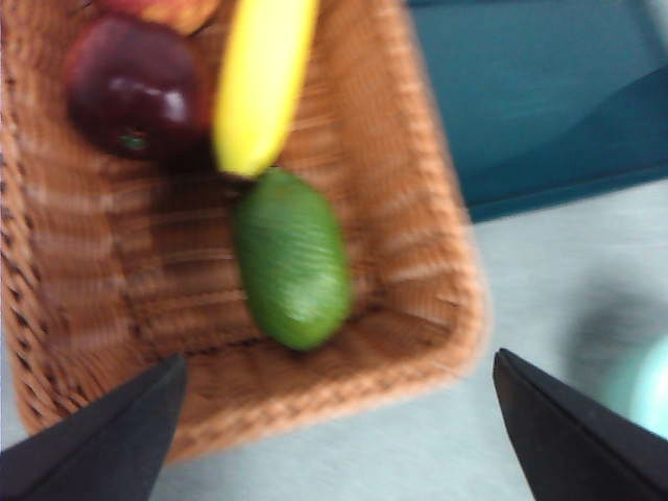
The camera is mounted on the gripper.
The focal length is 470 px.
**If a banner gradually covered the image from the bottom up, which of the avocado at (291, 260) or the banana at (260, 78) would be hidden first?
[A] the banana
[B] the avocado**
[B] the avocado

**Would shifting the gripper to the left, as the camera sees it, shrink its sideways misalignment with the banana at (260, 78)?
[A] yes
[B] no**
[A] yes

